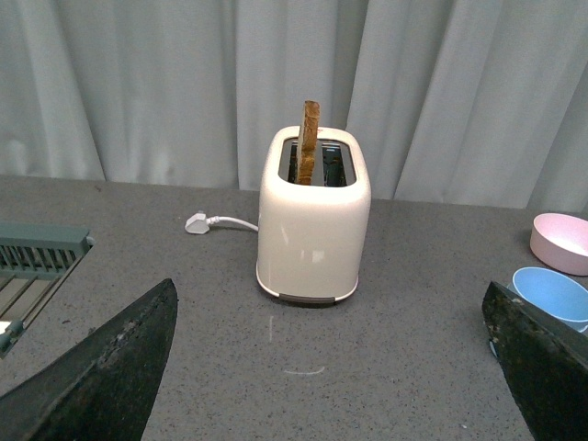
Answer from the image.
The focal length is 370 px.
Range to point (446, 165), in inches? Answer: 26.2
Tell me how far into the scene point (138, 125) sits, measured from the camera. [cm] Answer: 67.2
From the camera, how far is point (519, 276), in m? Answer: 0.432
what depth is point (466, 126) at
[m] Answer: 0.621
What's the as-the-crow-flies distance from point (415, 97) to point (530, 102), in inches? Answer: 7.4
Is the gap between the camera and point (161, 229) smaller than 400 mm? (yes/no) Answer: no
